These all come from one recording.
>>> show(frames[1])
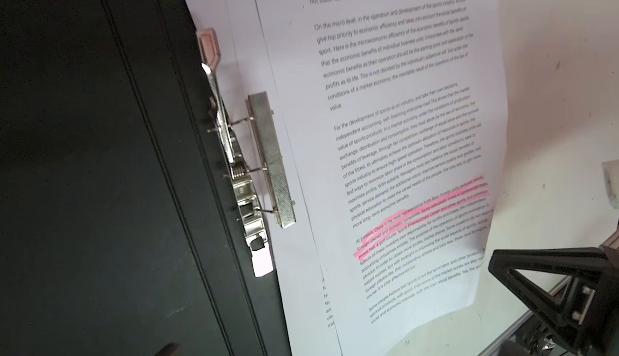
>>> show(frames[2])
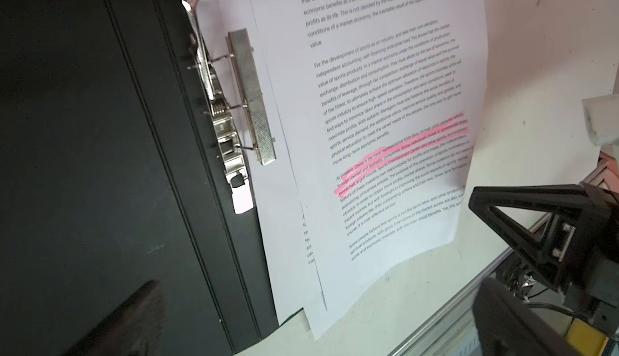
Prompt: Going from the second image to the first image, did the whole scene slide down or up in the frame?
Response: down

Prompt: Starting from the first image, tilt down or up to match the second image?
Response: down

